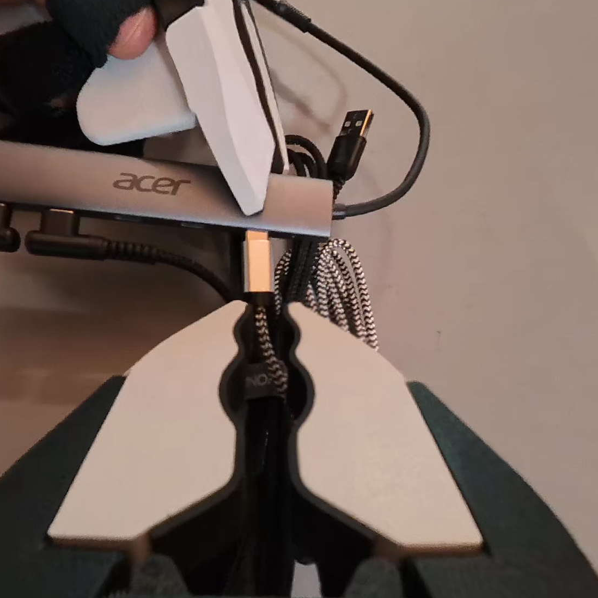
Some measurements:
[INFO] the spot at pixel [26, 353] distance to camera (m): 0.16
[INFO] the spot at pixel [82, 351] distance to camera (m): 0.17
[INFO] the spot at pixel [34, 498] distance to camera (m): 0.06
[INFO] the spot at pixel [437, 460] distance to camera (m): 0.08
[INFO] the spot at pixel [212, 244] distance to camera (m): 0.20
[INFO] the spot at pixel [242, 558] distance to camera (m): 0.14
